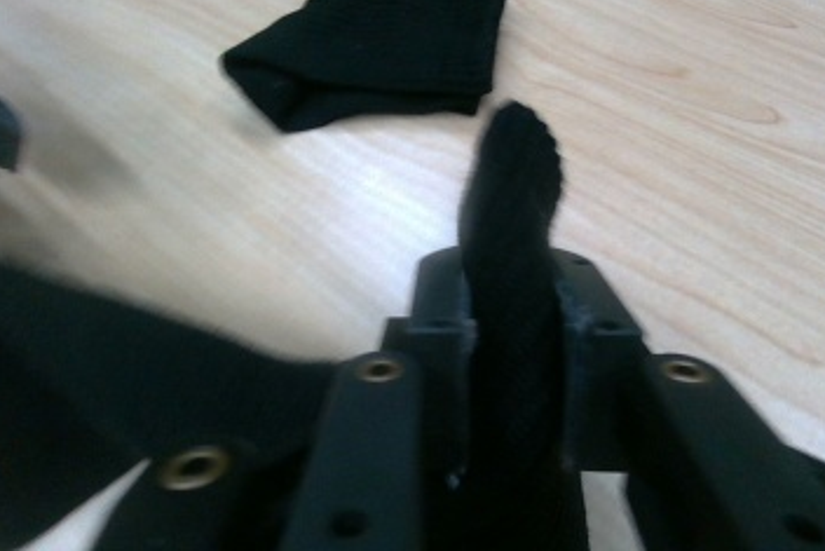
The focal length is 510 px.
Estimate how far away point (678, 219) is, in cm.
18.0
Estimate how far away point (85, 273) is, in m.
0.17
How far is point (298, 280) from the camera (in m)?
0.17
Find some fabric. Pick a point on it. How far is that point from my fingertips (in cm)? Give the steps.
Where the fingertips would meet: pixel (491, 299), depth ≈ 11.2 cm
Fabric: pixel (380, 50), depth ≈ 20.2 cm
Ahead = object depth - fingertip depth = 20.2 - 11.2 = 9.0 cm
Right of the fingertips ≈ -3.7 cm
Down from the fingertips ≈ -9.4 cm
Distance = sqrt(ahead^2 + right^2 + down^2) = sqrt(9.0^2 + (-3.7)^2 + (-9.4)^2) = 13.5 cm
